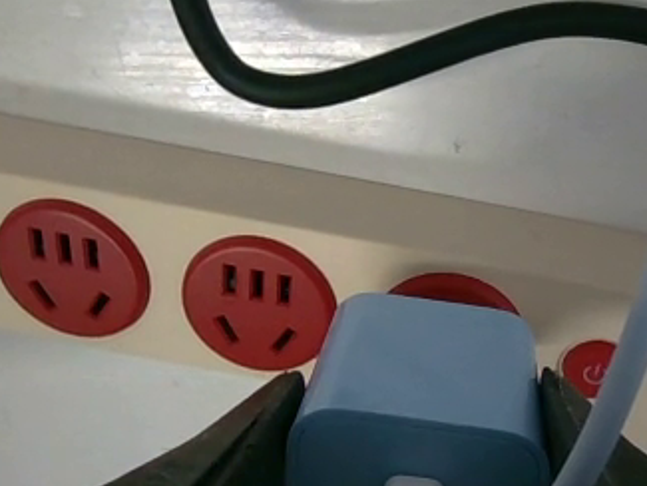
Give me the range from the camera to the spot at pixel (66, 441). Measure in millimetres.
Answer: It's about 270 mm away.
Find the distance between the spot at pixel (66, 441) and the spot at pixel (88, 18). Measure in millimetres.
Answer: Around 142 mm, point to point.
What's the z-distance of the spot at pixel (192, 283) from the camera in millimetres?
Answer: It's roughly 189 mm from the lens.
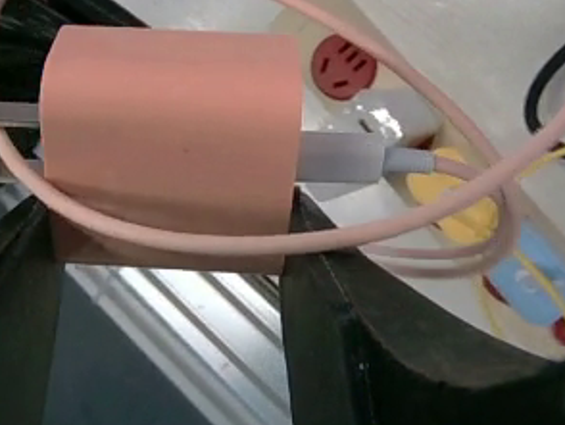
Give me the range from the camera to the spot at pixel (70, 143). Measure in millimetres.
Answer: It's about 121 mm away.
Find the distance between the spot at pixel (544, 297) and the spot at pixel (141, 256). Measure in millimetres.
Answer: Around 247 mm, point to point.
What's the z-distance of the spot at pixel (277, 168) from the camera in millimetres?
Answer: It's roughly 125 mm from the lens.
